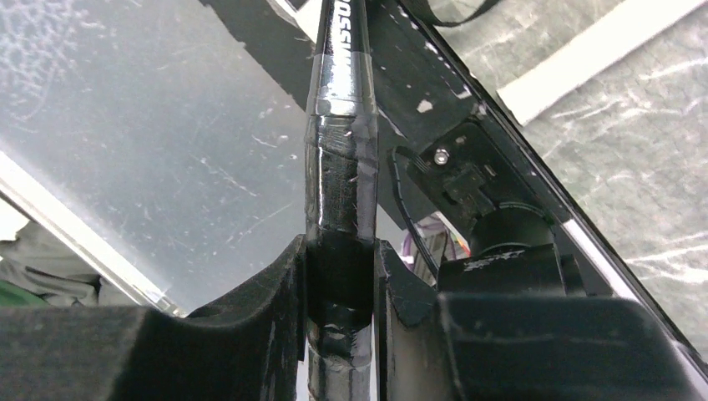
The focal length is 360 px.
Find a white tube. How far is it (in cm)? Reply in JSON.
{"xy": [594, 54], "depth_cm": 21.6}
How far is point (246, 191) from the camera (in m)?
0.379
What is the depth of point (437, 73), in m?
0.268
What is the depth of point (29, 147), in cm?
45.5
